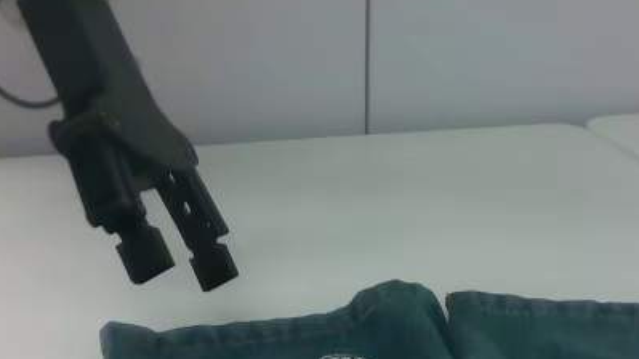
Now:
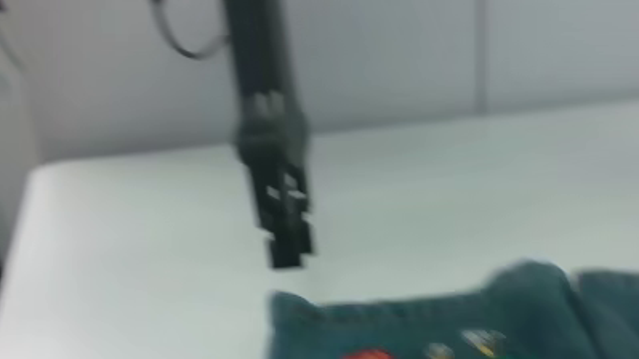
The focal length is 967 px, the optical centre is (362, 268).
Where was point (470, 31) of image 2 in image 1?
[354, 46]
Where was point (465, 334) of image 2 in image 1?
[325, 358]
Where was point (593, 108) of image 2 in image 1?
[479, 130]
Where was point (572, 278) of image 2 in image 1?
[442, 299]
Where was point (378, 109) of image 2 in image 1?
[258, 124]
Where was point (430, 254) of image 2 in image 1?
[298, 273]
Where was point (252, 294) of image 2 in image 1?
[97, 313]
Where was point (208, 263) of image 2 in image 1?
[54, 280]
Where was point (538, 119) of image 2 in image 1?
[424, 139]
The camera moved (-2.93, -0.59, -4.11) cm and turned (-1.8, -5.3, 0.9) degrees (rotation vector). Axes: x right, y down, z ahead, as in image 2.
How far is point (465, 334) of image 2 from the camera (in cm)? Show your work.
In image 1: (325, 358)
Lens distortion: small
With the camera's turn undone = (325, 358) rotated by (1.8, 5.3, -0.9) degrees = (416, 327)
Shift in x = 416 - 465 = -49 px
Pixels from centre = 416 - 362 = 54 px
Depth = (focal length × move right - pixels from centre × move ahead) / shift = (967 × (-2.93) - 54 × (-4.11)) / (-49) = (-2833.31 - (-221.94)) / (-49) = -2611.37 / (-49) = 53.3 cm
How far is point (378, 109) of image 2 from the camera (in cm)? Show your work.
In image 1: (258, 124)
Lens distortion: small
With the camera's turn undone = (258, 124) rotated by (1.8, 5.3, -0.9) degrees = (345, 95)
Shift in x = 345 - 378 = -33 px
Pixels from centre = 345 - 362 = -17 px
Depth = (focal length × move right - pixels from centre × move ahead) / shift = (967 × (-2.93) - (-17) × (-4.11)) / (-33) = (-2833.31 - 69.87) / (-33) = -2903.18 / (-33) = 88.0 cm
